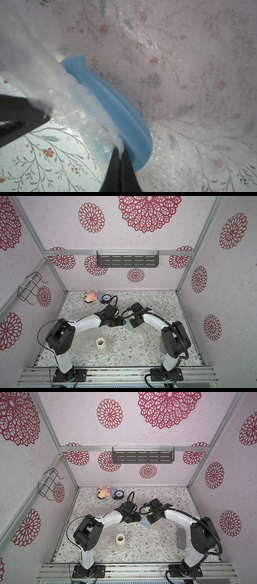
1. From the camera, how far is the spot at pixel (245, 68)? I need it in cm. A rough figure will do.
approximately 16 cm
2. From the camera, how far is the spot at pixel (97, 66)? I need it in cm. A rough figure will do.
approximately 15 cm
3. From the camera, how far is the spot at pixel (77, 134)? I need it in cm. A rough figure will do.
approximately 16 cm
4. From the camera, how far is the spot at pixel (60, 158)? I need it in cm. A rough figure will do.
approximately 16 cm
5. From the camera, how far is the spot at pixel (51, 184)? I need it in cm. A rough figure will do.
approximately 16 cm
